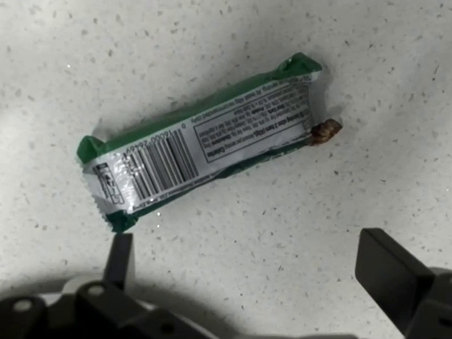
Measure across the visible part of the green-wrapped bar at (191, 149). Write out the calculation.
Physical size ≈ 12.3 cm
Edges: (88, 190), (312, 102)
Apparent size = sqrt((312 - 88)^2 + (190 - 102)^2) = 241 px
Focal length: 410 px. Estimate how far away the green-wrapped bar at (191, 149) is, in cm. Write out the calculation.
Distance from the camera = focal length * physical size / apparent size = 410 * 12.3 / 241 = 20.9 cm
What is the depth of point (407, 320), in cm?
12.5
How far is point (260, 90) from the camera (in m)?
0.20
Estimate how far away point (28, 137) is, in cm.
21.9
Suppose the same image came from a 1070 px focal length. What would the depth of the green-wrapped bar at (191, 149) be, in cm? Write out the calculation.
Distance from the camera = focal length * physical size / apparent size = 1070 * 12.3 / 241 = 54.6 cm
